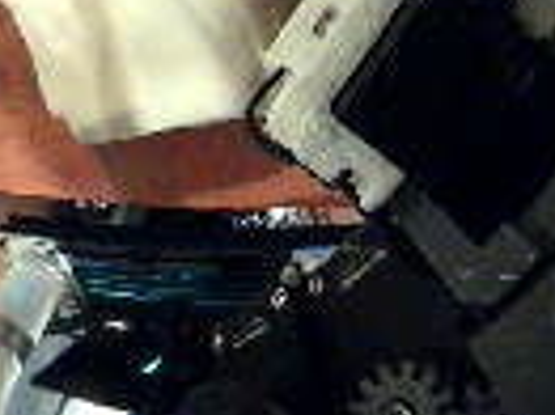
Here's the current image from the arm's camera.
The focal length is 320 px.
In this picture, how far from the camera is point column 108, row 163, in cm? Answer: 26.9 centimeters
In terms of distance from the camera, does point column 175, row 251 exceed point column 239, row 179? Answer: Yes
Point column 146, row 154 closer than point column 99, row 35? Answer: No
Point column 154, row 103 — depth, in cm? Answer: 22.3 centimeters
Work out how far point column 112, row 137 is from the camera's viewpoint. Give it in cm. Answer: 23.9 centimeters
